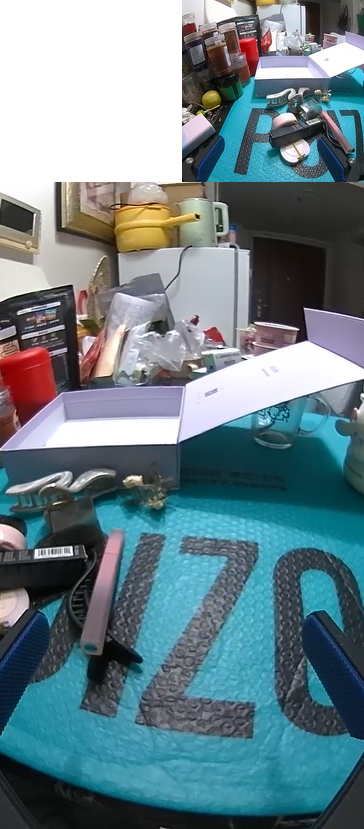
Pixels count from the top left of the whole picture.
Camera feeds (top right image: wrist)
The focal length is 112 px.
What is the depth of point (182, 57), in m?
0.241
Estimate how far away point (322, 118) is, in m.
0.231
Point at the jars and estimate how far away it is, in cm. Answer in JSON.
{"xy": [217, 56], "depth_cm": 26.0}
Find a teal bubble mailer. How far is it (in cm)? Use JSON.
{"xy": [252, 181], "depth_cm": 15.4}
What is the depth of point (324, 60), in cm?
36.7
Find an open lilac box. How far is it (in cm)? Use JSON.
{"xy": [292, 84], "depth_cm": 30.7}
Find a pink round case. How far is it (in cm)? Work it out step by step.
Pixel: (284, 119)
Edges: (271, 124), (295, 116)
Span in the image = √((295 − 271)² + (124 − 116)²) = 25 px
True span ≈ 4.6 cm
Distance from the camera = focal length × true span / span in the image = 112 × 4.6 / 25 = 20.6 cm
